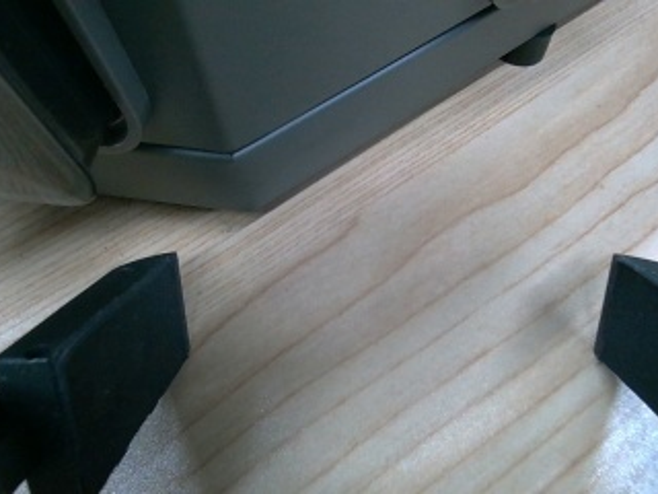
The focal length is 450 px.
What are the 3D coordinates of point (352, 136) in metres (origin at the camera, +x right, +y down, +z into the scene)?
(0.007, -0.032, 0.130)

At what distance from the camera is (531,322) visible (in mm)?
119

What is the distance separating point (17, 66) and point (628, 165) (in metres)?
0.16

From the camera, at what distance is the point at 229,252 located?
0.436 feet

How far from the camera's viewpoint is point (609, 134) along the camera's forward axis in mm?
147

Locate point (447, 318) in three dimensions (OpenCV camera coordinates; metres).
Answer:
(0.032, 0.019, 0.120)

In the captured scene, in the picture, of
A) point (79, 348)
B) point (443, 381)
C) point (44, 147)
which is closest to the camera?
point (79, 348)

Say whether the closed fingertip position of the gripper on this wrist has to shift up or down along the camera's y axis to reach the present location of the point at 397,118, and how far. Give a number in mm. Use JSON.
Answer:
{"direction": "up", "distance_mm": 48}

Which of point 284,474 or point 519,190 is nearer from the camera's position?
point 284,474

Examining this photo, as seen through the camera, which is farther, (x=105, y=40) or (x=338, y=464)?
(x=338, y=464)

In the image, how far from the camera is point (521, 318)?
119 millimetres

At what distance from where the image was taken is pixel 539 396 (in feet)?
0.36

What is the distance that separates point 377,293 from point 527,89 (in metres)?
0.10

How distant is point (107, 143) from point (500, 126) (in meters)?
0.12

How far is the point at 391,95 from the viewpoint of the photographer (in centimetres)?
12.8

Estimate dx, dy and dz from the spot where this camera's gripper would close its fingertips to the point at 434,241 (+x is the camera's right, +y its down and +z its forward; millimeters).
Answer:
(18, -9, 18)

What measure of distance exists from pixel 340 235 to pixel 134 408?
0.07 m

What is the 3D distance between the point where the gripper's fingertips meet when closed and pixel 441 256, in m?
0.03

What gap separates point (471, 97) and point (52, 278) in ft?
0.48

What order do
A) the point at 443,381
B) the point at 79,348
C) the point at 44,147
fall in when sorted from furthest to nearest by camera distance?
the point at 443,381 > the point at 44,147 > the point at 79,348

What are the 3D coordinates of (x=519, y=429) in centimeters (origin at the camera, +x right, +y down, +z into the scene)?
(4.6, 4.4, 10.6)

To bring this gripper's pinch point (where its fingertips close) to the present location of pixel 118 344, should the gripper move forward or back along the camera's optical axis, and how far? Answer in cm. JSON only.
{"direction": "back", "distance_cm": 4.3}

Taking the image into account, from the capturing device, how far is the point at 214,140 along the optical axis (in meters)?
0.10

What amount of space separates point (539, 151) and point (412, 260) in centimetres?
6.0

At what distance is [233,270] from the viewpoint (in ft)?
0.43

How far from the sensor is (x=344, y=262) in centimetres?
13.0
